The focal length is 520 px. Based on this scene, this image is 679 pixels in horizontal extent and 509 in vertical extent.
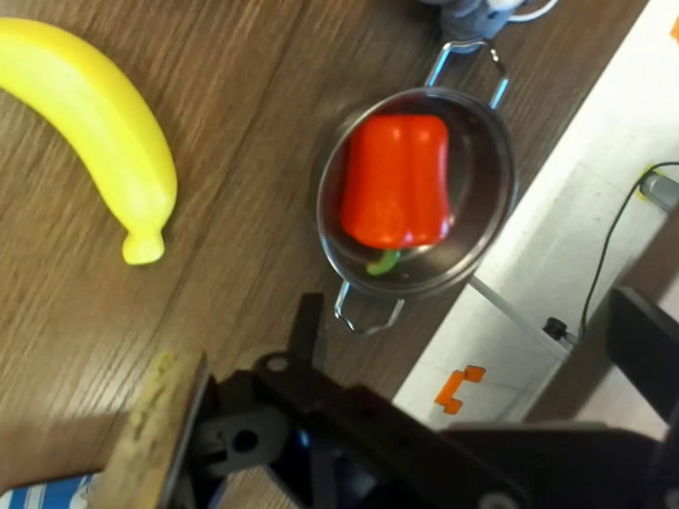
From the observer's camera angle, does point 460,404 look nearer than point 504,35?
No

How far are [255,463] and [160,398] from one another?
0.094 ft

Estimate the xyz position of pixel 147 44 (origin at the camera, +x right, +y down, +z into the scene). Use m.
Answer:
(-0.073, -0.080, 0.204)

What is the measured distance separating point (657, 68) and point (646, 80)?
0.119 feet

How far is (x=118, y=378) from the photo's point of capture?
0.258 metres

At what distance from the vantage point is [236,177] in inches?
9.25

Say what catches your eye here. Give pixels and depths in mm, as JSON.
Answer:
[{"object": "silver pot", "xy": [472, 233], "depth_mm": 275}, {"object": "orange toy", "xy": [397, 185], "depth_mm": 232}, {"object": "yellow banana", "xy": [90, 116], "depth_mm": 179}]

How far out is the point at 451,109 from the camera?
24.3 centimetres

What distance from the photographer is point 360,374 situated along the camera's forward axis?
0.308 meters

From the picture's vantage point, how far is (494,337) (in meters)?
1.258

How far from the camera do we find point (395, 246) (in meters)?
0.241

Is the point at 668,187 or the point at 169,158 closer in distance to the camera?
the point at 169,158

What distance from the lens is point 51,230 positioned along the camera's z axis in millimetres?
220

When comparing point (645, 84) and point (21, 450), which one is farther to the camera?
point (645, 84)

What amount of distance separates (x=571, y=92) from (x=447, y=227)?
0.102m

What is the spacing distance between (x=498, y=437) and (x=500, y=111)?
0.672ft

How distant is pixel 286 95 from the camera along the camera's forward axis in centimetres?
22.7

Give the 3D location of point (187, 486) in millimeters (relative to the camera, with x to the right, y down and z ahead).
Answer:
(-25, 39, 88)
